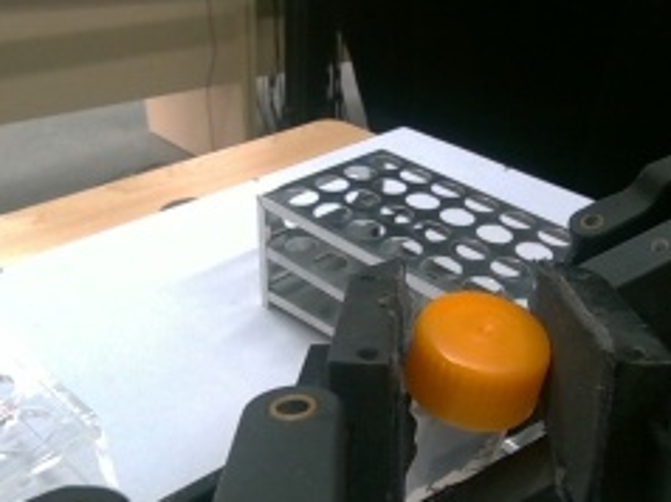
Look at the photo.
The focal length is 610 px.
<question>Measured side to side, is the orange cap at 477,362 larger than 4 cm?</question>
<answer>no</answer>
<question>What depth does the camera see the orange cap at 477,362 at? Reply in plain English.</question>
<answer>Around 8.9 cm.</answer>
